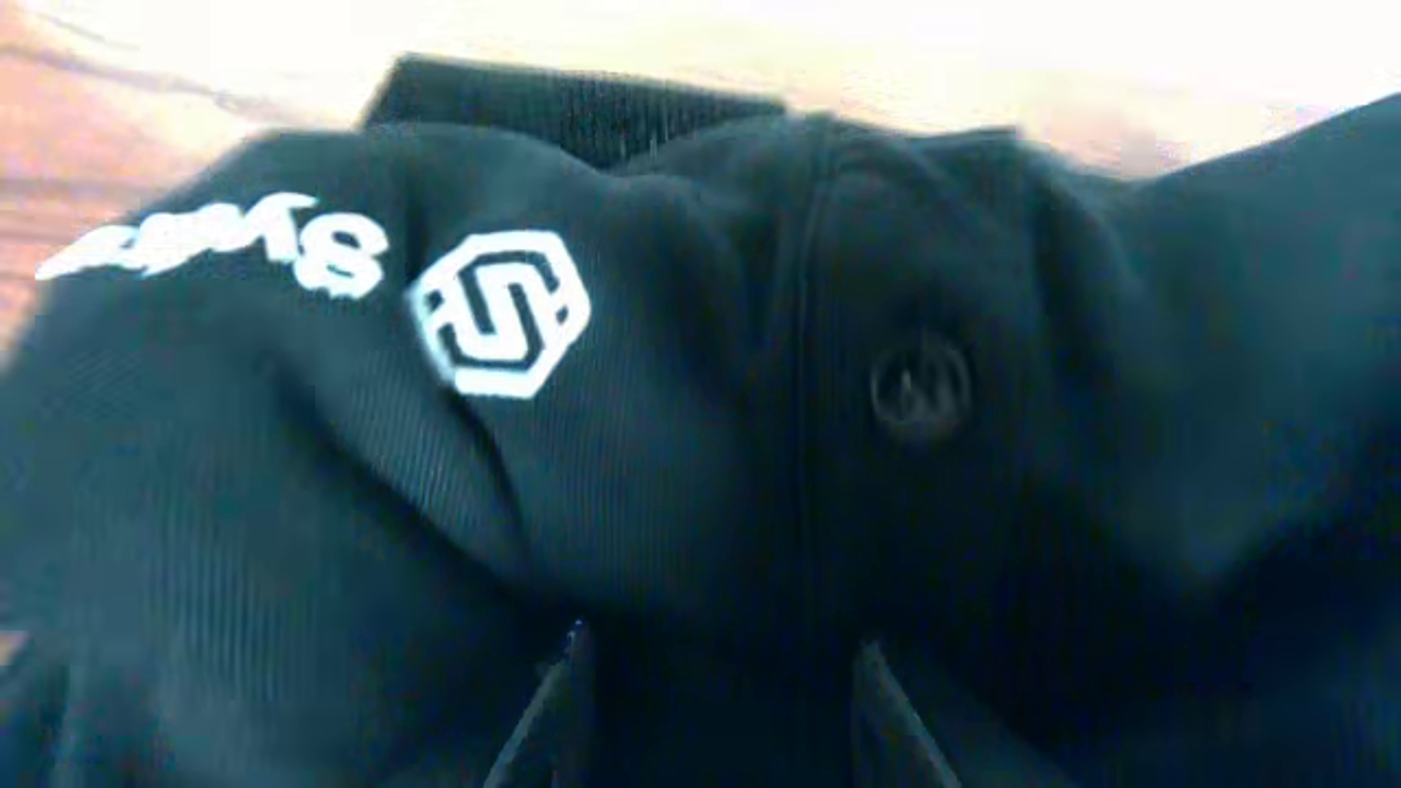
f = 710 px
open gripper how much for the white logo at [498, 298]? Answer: 2.2 centimeters
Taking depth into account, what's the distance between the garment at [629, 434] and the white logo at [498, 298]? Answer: 2.6 centimeters
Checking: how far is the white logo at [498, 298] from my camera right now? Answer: 9.7 centimeters
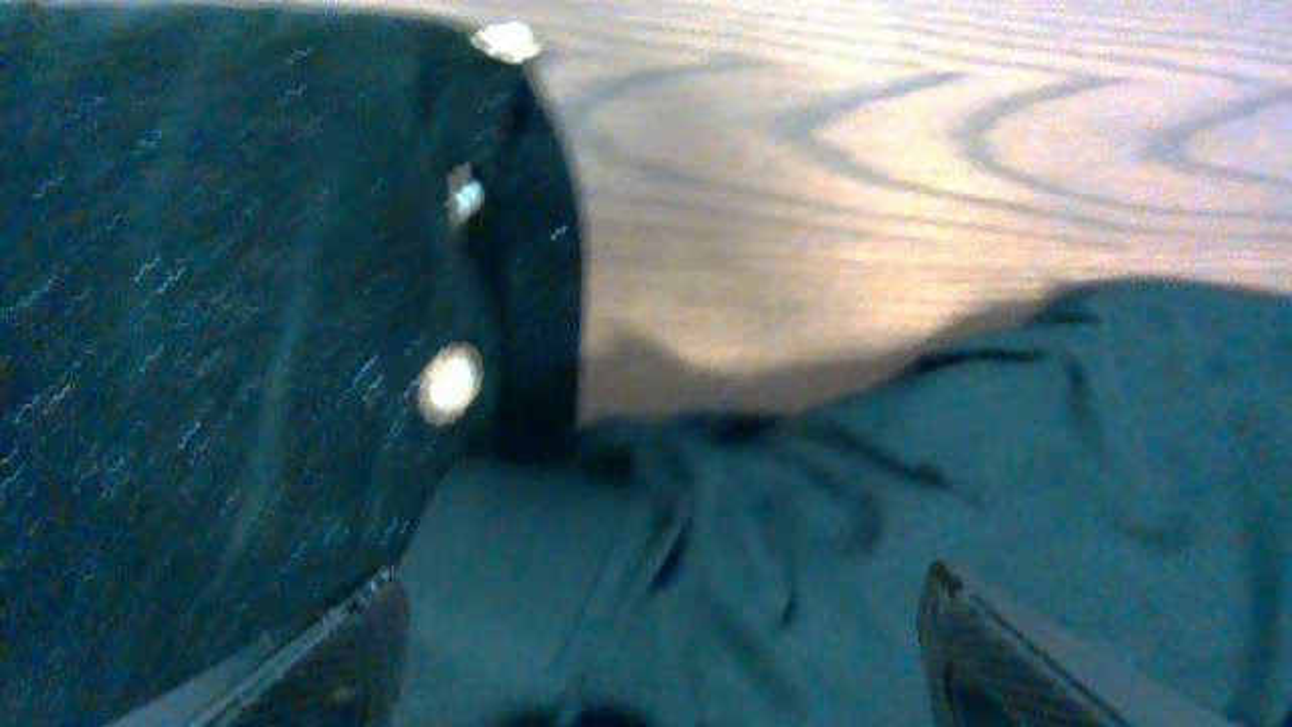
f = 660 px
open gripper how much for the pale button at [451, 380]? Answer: 1.9 centimeters
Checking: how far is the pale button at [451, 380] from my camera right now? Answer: 22.3 centimeters
